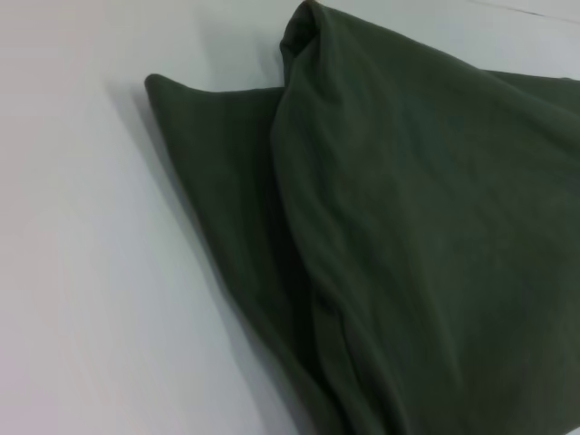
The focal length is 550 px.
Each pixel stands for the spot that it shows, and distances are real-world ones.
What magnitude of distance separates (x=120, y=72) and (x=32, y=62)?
3.8 centimetres

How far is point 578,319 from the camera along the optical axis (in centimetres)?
29.2

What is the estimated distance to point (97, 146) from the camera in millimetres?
238

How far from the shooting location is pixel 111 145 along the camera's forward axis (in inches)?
9.50

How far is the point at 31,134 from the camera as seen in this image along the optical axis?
22.8 centimetres

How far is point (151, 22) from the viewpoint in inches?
11.44

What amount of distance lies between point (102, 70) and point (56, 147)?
0.171 feet

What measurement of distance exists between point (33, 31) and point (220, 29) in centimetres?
10.0

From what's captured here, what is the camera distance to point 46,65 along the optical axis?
9.81 inches

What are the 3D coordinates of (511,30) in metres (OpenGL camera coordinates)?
(0.191, 0.161, -0.468)

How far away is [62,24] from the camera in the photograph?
0.26 metres

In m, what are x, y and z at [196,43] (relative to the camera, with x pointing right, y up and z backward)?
(-0.047, 0.096, -0.298)

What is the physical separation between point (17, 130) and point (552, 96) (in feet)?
1.24

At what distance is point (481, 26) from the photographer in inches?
17.64

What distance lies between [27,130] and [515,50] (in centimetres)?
38.0

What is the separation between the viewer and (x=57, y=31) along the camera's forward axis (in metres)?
0.26

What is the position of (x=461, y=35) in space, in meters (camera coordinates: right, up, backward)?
(0.135, 0.142, -0.425)
